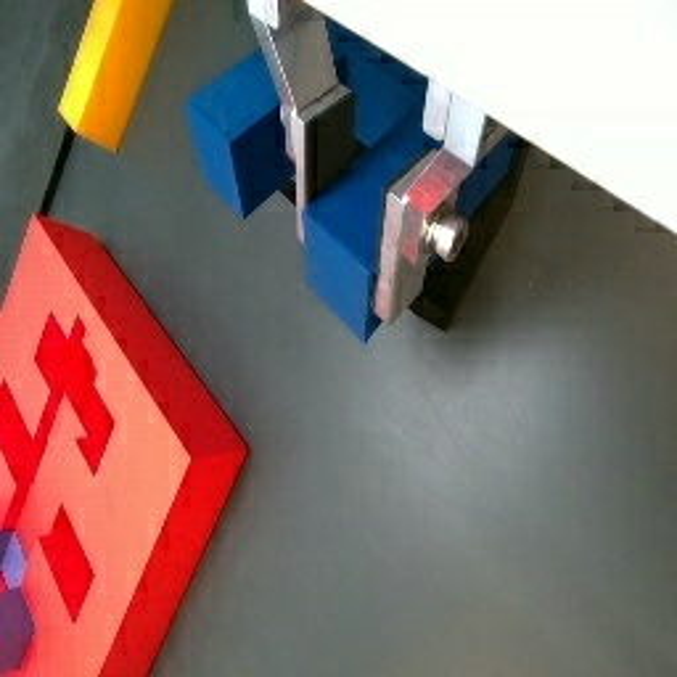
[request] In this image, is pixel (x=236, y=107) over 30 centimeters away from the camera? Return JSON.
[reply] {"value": false}
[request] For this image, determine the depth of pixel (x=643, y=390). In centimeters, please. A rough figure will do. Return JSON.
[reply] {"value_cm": 18}
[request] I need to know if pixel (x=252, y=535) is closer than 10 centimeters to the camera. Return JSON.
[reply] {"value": false}
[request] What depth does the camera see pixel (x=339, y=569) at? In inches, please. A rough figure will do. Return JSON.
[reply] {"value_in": 9}
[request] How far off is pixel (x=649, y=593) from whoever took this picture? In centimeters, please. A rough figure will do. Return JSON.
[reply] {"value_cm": 17}
